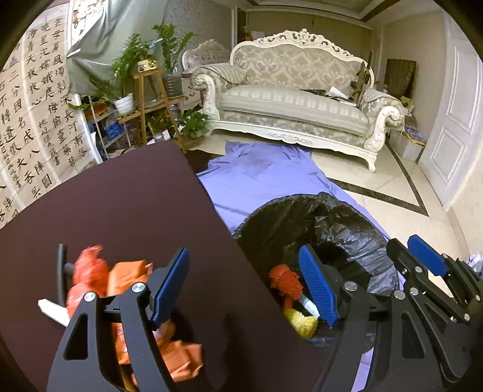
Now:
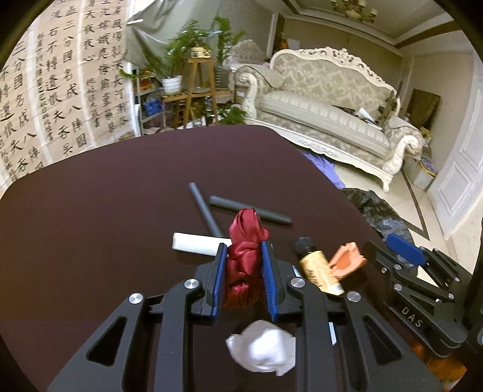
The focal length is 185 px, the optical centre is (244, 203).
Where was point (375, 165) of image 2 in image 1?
[355, 145]
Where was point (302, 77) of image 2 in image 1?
[264, 67]
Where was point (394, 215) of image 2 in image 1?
[363, 221]
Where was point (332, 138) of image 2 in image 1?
[302, 125]
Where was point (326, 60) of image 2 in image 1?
[287, 44]
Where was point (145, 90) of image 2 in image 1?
[101, 115]
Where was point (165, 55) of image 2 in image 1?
[111, 76]
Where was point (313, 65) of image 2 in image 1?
[273, 52]
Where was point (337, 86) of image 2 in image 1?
[302, 69]
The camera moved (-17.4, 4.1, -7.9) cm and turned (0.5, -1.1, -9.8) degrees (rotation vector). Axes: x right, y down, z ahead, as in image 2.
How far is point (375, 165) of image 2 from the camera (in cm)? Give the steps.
Same point in image 1: (355, 145)
Lens distortion: too large to triangulate
Depth ≈ 134.7 cm
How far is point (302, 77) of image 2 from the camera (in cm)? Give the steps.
Same point in image 1: (264, 67)
Lens distortion: too large to triangulate
Depth ≈ 167.4 cm
